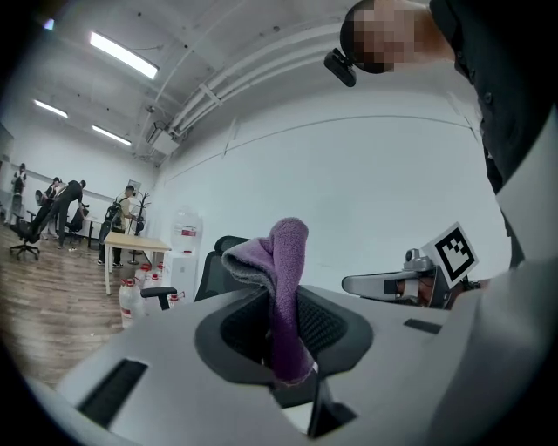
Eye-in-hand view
Hey, which is nearer the camera, point column 195, row 203 or point column 262, row 291? Answer in JSON. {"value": "point column 262, row 291"}
Report the point-to-point distance between point column 195, row 203 and point column 227, row 179. [m] Round it. Answer in JSON. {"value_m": 0.6}
Can you measure point column 221, row 168 to point column 239, row 232, in m? Round it. Answer in JSON. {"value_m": 0.9}
